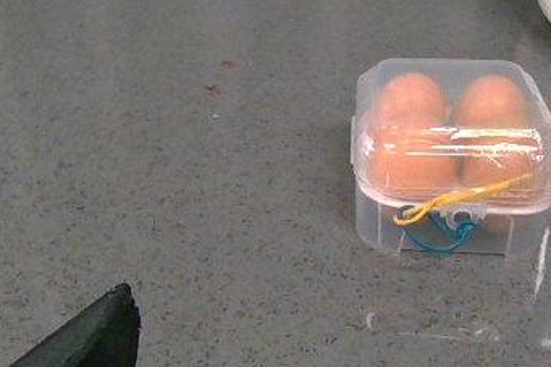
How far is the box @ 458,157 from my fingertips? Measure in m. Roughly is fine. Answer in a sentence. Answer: Right now, the box @ 458,157 is 0.21 meters from the gripper tips.
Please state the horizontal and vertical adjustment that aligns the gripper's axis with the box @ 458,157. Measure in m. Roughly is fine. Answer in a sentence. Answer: To line the gripper up with the box @ 458,157 in its own frame, it should move 0.04 meters to the right and 0.07 meters down.
